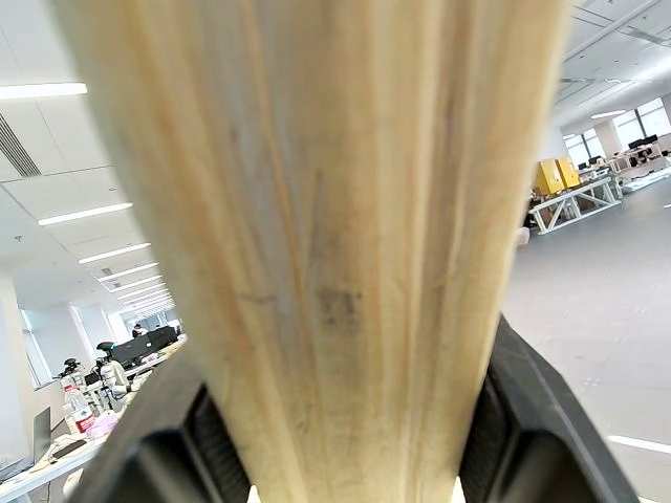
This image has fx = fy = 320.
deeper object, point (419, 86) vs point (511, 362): point (511, 362)
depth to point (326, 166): 4 cm
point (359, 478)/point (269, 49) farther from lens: point (359, 478)
